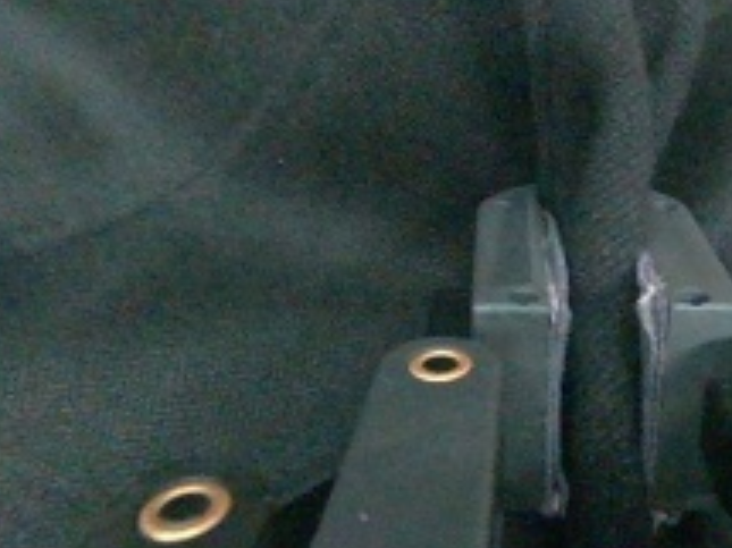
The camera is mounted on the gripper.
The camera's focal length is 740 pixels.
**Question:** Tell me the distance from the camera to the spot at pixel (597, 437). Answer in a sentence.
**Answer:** The z-distance from the camera to the spot at pixel (597, 437) is 8.3 cm.

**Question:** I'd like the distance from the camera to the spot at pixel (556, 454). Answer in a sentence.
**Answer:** Measured from the camera, the spot at pixel (556, 454) is 8.4 cm away.

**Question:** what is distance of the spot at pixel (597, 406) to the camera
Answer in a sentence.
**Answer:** The distance between the camera and the spot at pixel (597, 406) comes out to 8.3 cm.

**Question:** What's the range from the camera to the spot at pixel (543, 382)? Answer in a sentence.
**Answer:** The spot at pixel (543, 382) appears at a camera distance of 8.1 cm.

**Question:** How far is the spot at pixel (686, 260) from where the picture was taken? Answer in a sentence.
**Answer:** The depth of the spot at pixel (686, 260) is 8.4 cm.

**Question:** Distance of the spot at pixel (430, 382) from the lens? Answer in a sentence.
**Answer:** The spot at pixel (430, 382) appears at a camera distance of 7.2 cm.

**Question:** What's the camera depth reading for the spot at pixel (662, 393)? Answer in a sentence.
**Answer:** The spot at pixel (662, 393) is at a depth of 7.8 cm.

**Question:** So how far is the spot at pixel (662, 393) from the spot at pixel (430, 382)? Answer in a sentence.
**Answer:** The segment joining the spot at pixel (662, 393) and the spot at pixel (430, 382) has a length of 2.7 cm.

